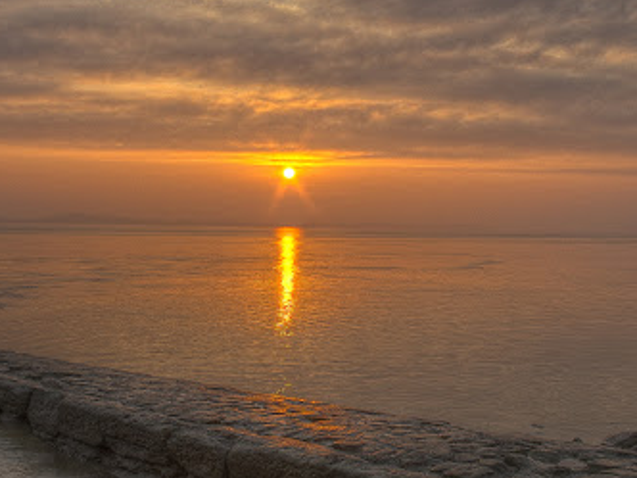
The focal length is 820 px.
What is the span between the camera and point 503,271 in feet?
130

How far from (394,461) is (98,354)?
8.73 m

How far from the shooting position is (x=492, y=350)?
1580 cm

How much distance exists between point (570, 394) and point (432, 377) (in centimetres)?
204

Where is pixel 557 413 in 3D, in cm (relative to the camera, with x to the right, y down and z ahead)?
(314, 230, 1115)

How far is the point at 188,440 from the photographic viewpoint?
7.26 meters

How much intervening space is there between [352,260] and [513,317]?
27.1 metres

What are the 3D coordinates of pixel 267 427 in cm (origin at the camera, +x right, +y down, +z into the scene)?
(-49, 180, 791)

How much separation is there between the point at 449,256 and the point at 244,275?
24.1m

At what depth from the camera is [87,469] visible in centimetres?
806

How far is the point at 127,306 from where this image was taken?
2105 centimetres

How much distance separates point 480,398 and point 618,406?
191cm

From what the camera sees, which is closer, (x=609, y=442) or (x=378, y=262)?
(x=609, y=442)

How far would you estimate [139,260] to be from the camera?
41.0 metres

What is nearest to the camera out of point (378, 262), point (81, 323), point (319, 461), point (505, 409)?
point (319, 461)

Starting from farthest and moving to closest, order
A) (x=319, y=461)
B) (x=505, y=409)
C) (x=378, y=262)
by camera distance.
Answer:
(x=378, y=262), (x=505, y=409), (x=319, y=461)

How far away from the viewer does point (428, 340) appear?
54.8ft

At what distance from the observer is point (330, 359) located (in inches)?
563

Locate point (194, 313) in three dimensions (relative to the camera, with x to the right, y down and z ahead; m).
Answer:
(-3.03, 1.83, 19.90)

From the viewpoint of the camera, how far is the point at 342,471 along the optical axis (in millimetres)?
6281

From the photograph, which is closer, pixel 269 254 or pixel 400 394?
pixel 400 394

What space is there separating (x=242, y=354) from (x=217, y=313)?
5657 millimetres

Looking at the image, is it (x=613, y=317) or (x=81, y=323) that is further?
(x=613, y=317)
